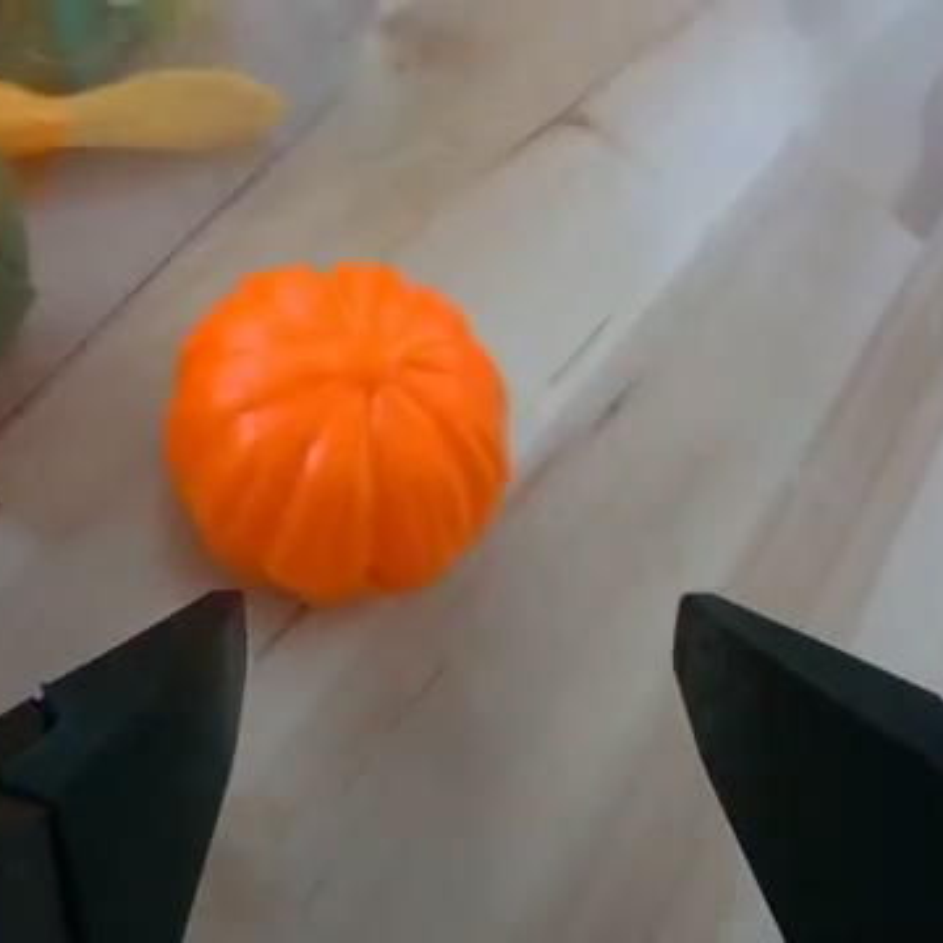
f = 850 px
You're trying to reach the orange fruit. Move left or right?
The orange fruit is positioned to the gripper's left.
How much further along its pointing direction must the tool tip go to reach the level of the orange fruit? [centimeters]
Along where the gripper points, the separation between its tips and the orange fruit is 1.1cm.
